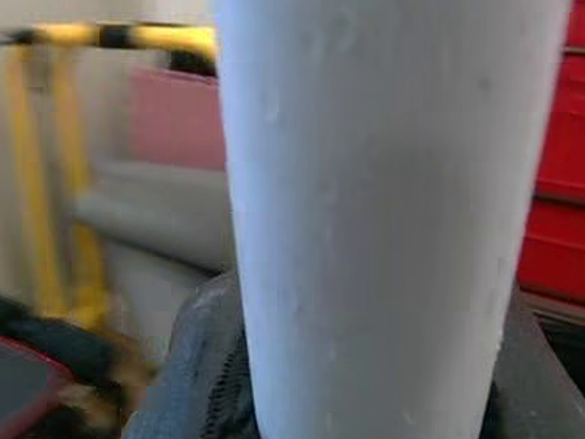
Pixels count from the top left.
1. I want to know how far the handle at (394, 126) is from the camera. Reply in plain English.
The range from the camera to the handle at (394, 126) is 6.3 cm.
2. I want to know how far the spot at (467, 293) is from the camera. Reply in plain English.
The range from the camera to the spot at (467, 293) is 7.0 cm.
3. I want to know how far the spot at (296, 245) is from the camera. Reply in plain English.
The range from the camera to the spot at (296, 245) is 6.7 cm.
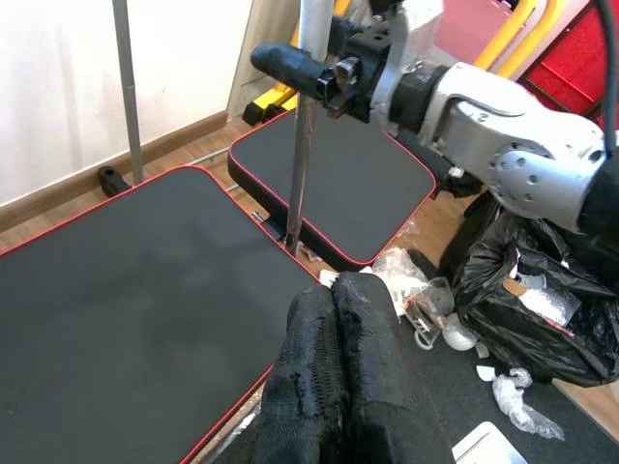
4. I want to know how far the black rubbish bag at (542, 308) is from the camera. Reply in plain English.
The range from the camera to the black rubbish bag at (542, 308) is 112.5 cm.
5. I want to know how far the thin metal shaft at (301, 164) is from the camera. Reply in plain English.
The range from the camera to the thin metal shaft at (301, 164) is 43.0 cm.
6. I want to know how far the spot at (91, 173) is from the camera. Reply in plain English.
The range from the camera to the spot at (91, 173) is 93.3 cm.
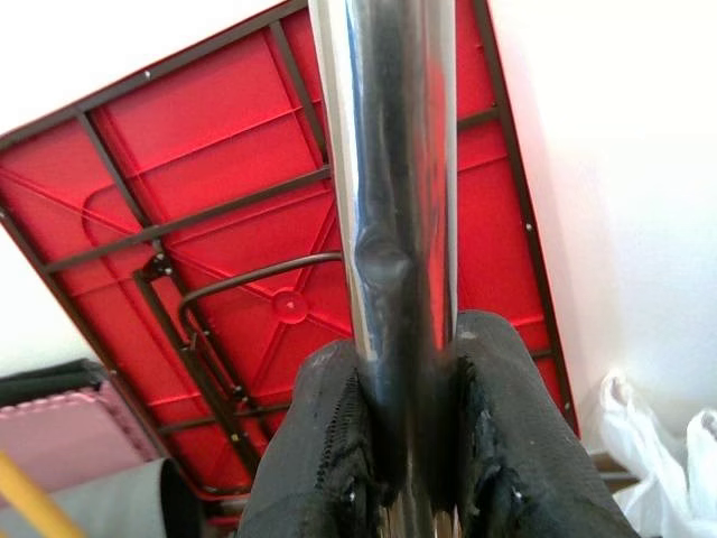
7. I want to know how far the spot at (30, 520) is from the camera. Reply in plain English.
The range from the camera to the spot at (30, 520) is 76.2 cm.
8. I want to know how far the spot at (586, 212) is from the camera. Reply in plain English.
The range from the camera to the spot at (586, 212) is 72.6 cm.
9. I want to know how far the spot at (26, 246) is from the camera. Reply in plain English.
The range from the camera to the spot at (26, 246) is 82.8 cm.
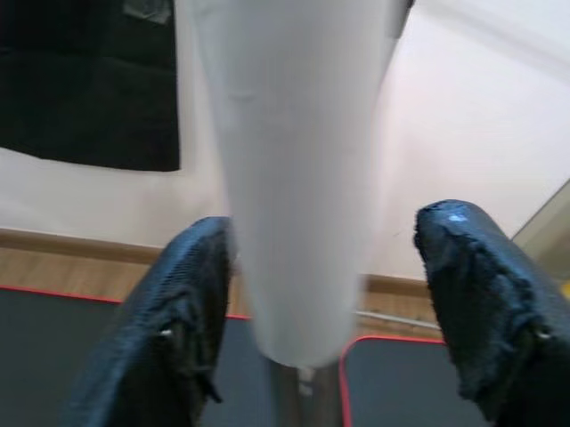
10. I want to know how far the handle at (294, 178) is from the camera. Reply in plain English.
The range from the camera to the handle at (294, 178) is 5.9 cm.
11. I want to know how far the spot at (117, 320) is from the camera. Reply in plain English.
The range from the camera to the spot at (117, 320) is 6.2 cm.
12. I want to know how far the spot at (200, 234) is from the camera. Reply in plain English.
The range from the camera to the spot at (200, 234) is 7.3 cm.
